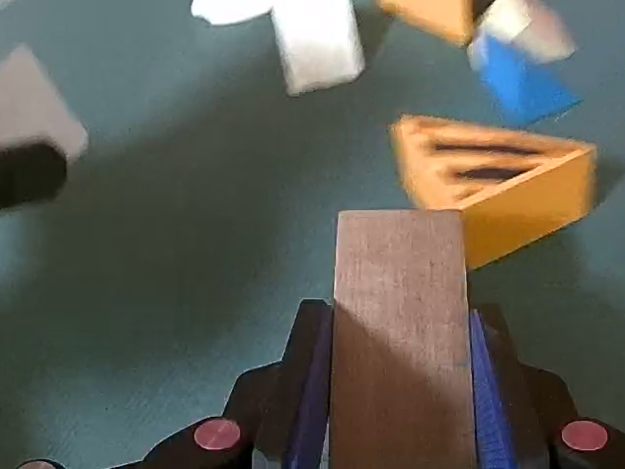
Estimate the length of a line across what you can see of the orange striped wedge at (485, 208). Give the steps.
True span: about 4.0 cm
Edge pixels: (476, 266), (498, 128)
Apparent span = sqrt((498 - 476)^2 + (266 - 128)^2) = 140 px
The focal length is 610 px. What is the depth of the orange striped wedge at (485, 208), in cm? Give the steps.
Depth = focal length * true span / apparent span = 610 * 4.0 / 140 = 17.4 cm
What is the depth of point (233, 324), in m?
0.172
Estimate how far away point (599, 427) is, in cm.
7.7
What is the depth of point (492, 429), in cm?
8.6
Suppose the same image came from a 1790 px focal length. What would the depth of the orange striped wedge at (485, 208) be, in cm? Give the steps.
Depth = focal length * true span / apparent span = 1790 * 4.0 / 140 = 51.1 cm
